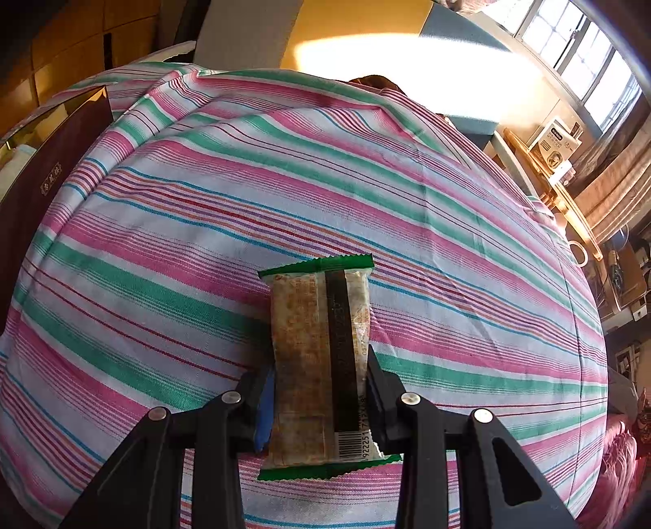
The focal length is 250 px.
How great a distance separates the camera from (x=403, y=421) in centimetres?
7.1

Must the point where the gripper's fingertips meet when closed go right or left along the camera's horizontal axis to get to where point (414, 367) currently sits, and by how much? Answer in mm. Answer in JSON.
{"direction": "right", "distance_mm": 57}

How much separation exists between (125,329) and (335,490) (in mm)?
137

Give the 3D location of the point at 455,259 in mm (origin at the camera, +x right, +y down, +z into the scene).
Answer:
(119, -21, 197)

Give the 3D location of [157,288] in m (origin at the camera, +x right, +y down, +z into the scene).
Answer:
(-0.090, 0.002, 0.117)

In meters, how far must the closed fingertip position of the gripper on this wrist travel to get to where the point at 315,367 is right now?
0.031

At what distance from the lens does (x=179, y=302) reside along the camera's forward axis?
119mm

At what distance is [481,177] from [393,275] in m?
0.290

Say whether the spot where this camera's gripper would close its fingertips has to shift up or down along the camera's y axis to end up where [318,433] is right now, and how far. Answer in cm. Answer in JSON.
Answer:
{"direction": "down", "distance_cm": 2.3}

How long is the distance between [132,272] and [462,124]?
36.29 inches

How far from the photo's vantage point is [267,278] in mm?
121

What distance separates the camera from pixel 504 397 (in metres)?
0.146

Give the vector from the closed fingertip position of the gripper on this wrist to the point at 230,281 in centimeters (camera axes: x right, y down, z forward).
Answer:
(-5.1, -3.8, 0.4)

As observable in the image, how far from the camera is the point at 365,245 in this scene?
6.76 inches

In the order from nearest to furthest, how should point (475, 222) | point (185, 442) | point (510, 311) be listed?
point (185, 442)
point (510, 311)
point (475, 222)

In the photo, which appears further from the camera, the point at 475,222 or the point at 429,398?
the point at 475,222

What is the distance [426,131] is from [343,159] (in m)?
0.169

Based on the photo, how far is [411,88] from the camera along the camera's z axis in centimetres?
57.3

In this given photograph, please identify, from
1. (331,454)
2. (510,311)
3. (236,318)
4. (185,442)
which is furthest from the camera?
(510,311)

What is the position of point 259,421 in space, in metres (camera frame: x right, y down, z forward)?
(-0.020, 0.045, 0.071)

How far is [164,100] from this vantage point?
0.190m

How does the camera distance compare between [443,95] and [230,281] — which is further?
[443,95]

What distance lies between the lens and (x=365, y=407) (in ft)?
0.294

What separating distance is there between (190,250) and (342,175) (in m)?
0.140

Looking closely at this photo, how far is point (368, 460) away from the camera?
3.24 inches

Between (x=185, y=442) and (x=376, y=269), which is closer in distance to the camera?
(x=185, y=442)

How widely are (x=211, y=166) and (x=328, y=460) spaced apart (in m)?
0.204
